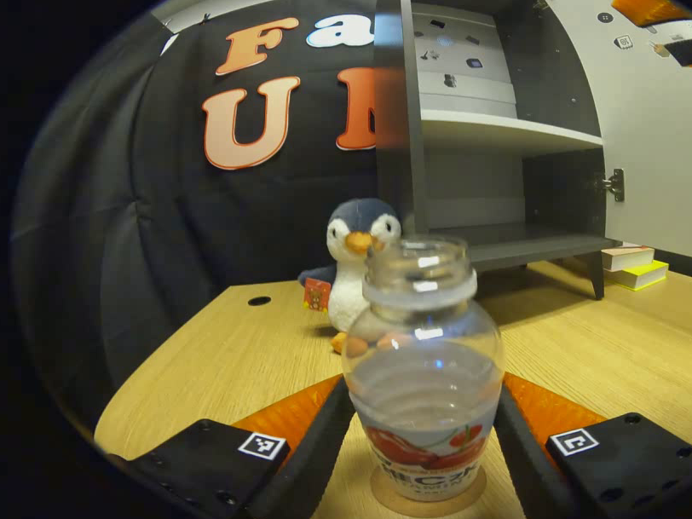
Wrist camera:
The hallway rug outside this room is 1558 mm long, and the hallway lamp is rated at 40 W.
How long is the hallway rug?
1558 mm

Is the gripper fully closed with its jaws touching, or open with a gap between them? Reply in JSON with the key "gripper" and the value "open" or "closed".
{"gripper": "open"}

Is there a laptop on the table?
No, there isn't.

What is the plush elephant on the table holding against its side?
It's a penguin, not an elephant; it has a small red item.

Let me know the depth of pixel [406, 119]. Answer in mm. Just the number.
279

